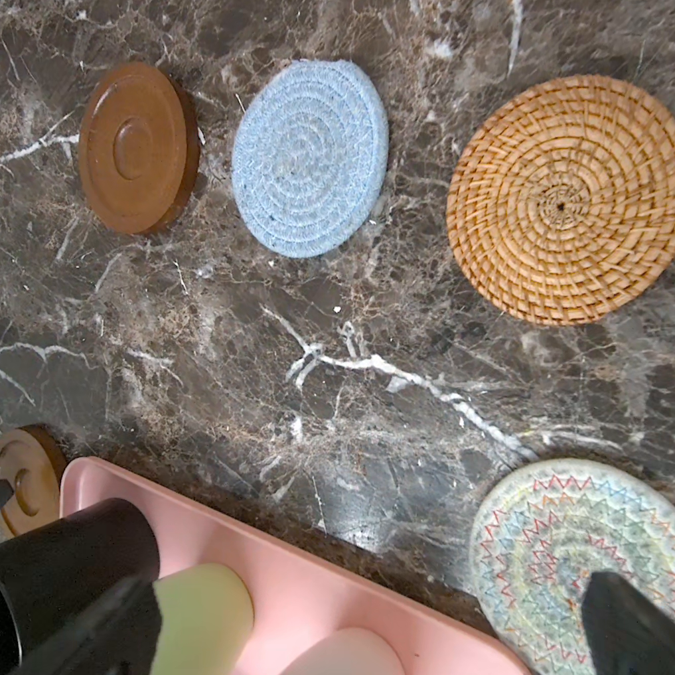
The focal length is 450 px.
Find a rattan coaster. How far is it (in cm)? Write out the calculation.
Pixel: (573, 180)
Edge pixels: (490, 117), (653, 280)
Span in the image = √((653 - 490)² + (280 - 117)²) = 231 px
Real span ≈ 10.5 cm
Depth = focal length × real span / span in the image = 450 × 10.5 / 231 = 20.5 cm
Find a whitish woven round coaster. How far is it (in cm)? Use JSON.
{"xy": [312, 139], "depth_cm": 26.1}
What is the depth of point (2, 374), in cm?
41.8
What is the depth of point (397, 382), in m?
0.256
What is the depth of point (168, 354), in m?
0.327
